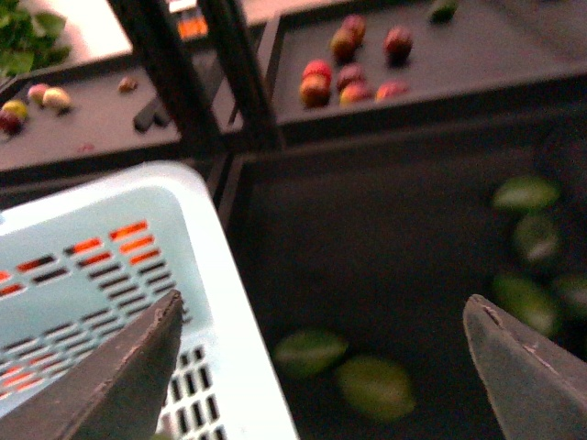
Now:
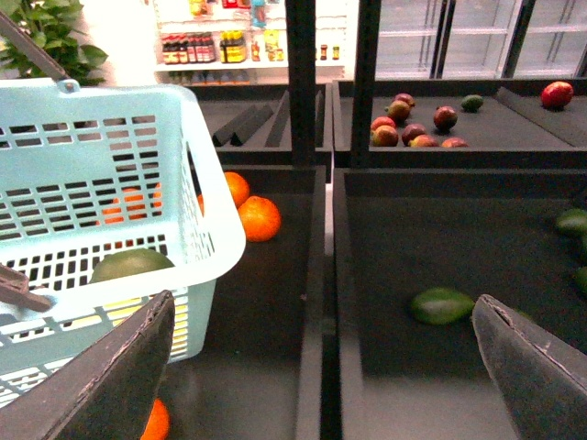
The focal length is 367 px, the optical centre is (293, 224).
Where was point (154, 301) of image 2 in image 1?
on the gripper
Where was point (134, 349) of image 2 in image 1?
on the gripper
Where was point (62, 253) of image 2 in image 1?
hidden
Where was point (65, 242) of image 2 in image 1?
hidden
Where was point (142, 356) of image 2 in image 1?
on the gripper
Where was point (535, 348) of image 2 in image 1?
on the gripper
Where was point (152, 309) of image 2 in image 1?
on the gripper
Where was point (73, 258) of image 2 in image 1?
hidden
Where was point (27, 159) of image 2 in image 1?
out of view
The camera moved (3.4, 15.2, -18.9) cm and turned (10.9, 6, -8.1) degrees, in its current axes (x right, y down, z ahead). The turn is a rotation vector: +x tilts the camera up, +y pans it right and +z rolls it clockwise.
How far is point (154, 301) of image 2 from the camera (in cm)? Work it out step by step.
Same point in image 1: it moves with the camera, so can't triangulate
Depth ≈ 9.1 cm
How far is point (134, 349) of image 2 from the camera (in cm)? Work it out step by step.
Same point in image 1: it moves with the camera, so can't triangulate
Depth ≈ 7.8 cm
